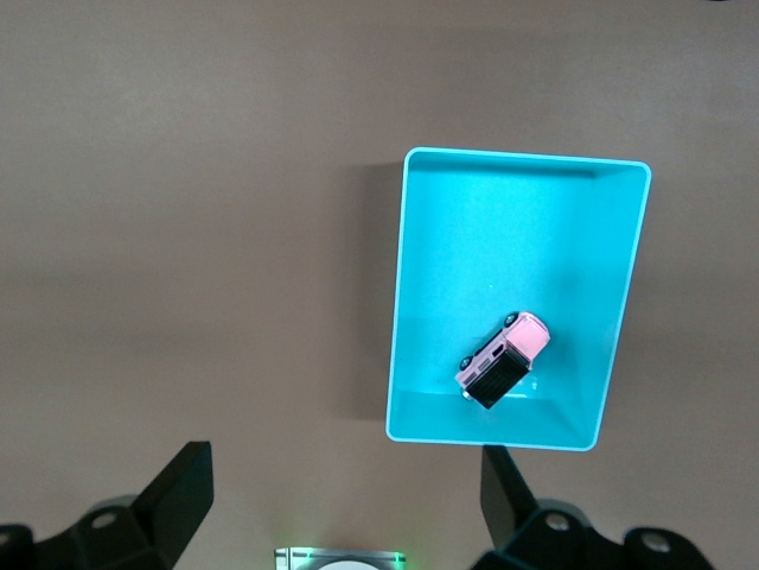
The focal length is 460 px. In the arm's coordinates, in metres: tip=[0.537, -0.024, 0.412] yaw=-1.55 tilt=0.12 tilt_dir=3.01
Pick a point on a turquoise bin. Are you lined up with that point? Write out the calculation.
Turquoise bin: at (510, 238)
Where the gripper would land: (376, 257)
Offset right in the image ≈ 0.161 m
Offset up in the image ≈ 0.022 m
Image right, in the arm's axes = (cos(yaw), sin(yaw)) = (cos(-1.55), sin(-1.55)) = (0.021, -1.000)
Image up, in the arm's axes = (-sin(yaw), cos(yaw)) = (1.000, 0.021)
Move = offset right × image right + offset up × image up = 0.161 × (0.021, -1.000) + 0.022 × (1.000, 0.021) = (0.025, -0.161) m
Goal = tip + move = (0.537, -0.024) + (0.025, -0.161) = (0.562, -0.185) m
Distance to move = √(0.025² + (-0.161)²) = 0.163 m
Lined up (within 0.02 m)? 0.163 ≥ 0.02, so no
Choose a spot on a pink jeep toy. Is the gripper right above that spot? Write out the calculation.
Pink jeep toy: at (503, 359)
Where the gripper would land: (376, 257)
Offset right in the image ≈ 0.147 m
Offset up in the image ≈ -0.113 m
Image right, in the arm's axes = (cos(yaw), sin(yaw)) = (cos(-1.55), sin(-1.55)) = (0.021, -1.000)
Image up, in the arm's axes = (-sin(yaw), cos(yaw)) = (1.000, 0.021)
Move = offset right × image right + offset up × image up = 0.147 × (0.021, -1.000) + (-0.113) × (1.000, 0.021) = (-0.110, -0.149) m
Goal = tip + move = (0.537, -0.024) + (-0.110, -0.149) = (0.427, -0.173) m
Distance to move = √((-0.110)² + (-0.149)²) = 0.185 m
Lined up (within 0.02 m)? 0.185 ≥ 0.02, so no
